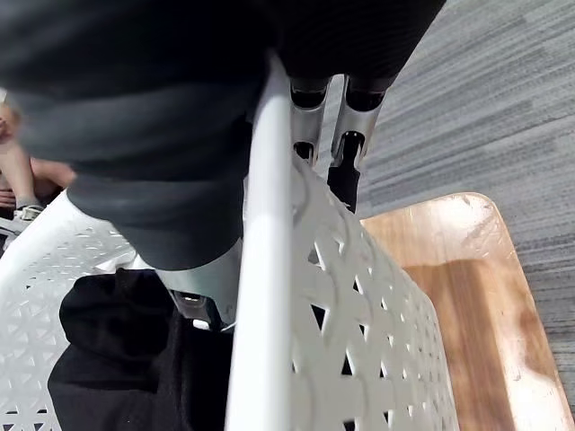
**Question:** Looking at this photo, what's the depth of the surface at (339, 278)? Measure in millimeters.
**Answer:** 70 mm

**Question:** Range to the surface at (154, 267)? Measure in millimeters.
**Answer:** 68 mm

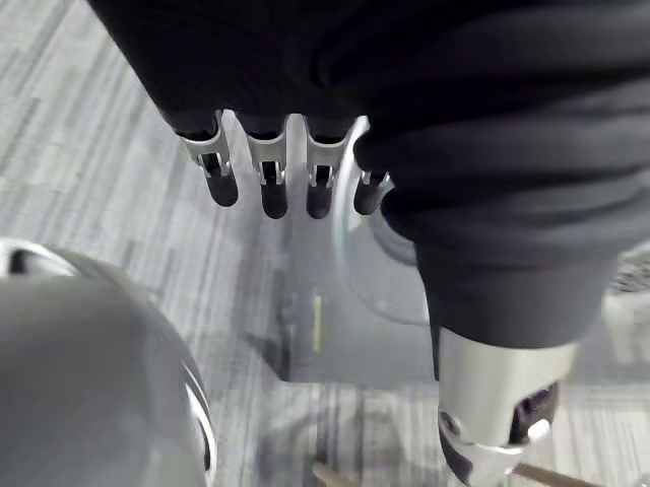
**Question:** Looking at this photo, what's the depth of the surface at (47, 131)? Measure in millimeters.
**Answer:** 558 mm

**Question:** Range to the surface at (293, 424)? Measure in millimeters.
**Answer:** 547 mm

